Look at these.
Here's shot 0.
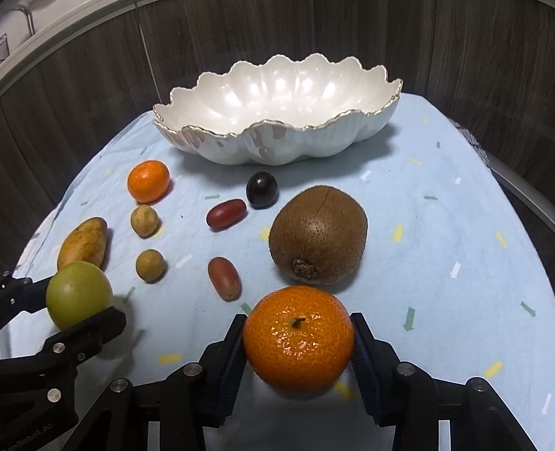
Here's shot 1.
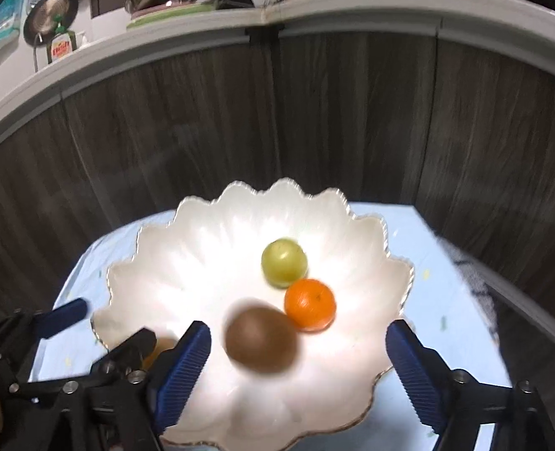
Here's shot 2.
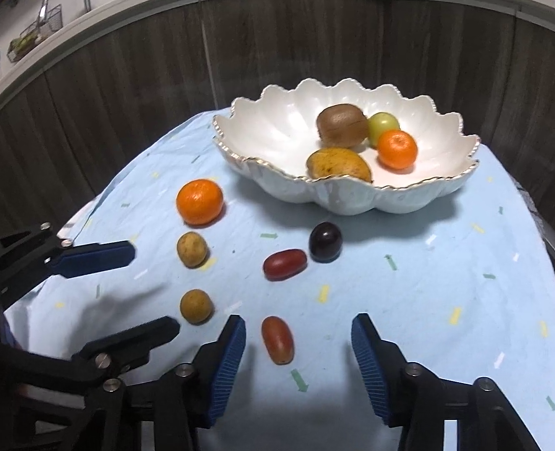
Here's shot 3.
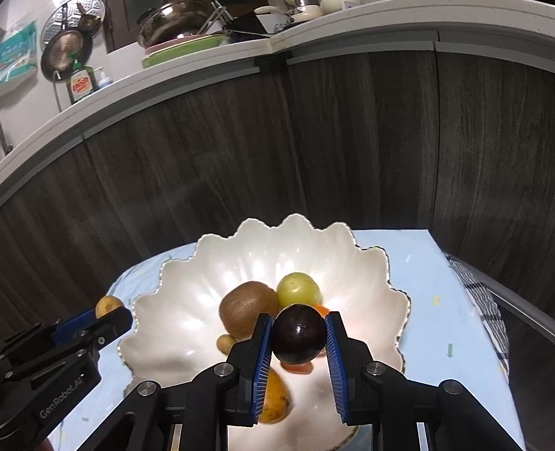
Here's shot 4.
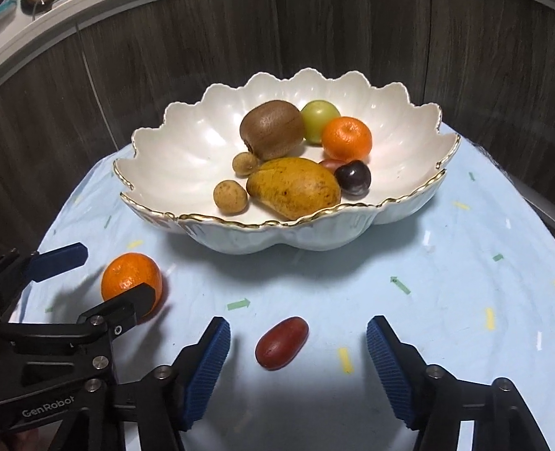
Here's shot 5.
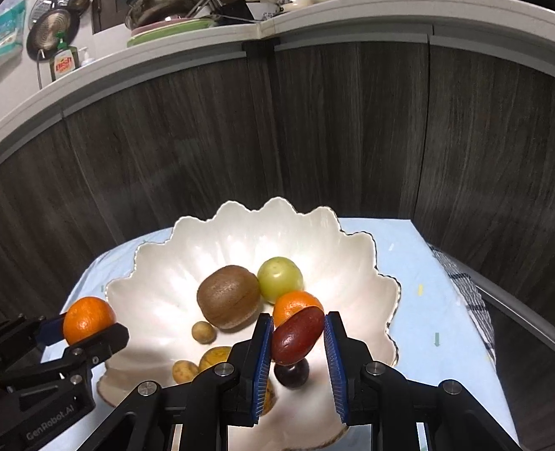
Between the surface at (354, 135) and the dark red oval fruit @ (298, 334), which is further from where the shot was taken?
I'd go with the surface at (354, 135).
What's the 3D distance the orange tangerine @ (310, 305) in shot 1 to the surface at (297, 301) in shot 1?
Estimated: 0.012 meters.
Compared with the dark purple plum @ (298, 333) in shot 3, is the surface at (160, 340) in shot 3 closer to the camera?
no
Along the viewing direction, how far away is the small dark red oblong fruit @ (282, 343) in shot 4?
Looks like 0.122 meters.
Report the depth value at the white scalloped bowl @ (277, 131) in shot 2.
It's about 0.339 meters away.
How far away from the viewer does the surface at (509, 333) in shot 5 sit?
Estimated at 0.264 meters.
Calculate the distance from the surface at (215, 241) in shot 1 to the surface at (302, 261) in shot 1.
I get 0.120 meters.
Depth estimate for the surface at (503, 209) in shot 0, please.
Looks like 0.170 meters.
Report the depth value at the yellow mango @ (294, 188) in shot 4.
The yellow mango @ (294, 188) in shot 4 sits about 0.169 meters away.
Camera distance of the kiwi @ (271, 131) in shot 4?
Depth: 0.222 meters.
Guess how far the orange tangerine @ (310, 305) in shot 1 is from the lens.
0.210 meters, roughly.
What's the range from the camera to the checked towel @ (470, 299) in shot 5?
It's about 0.227 meters away.
